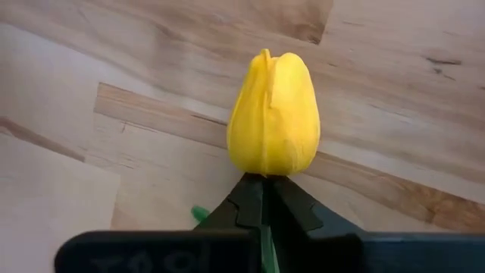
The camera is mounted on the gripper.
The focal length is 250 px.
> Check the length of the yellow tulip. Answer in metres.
0.048 m
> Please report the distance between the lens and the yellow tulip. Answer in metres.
0.091 m
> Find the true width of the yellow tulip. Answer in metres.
0.034 m
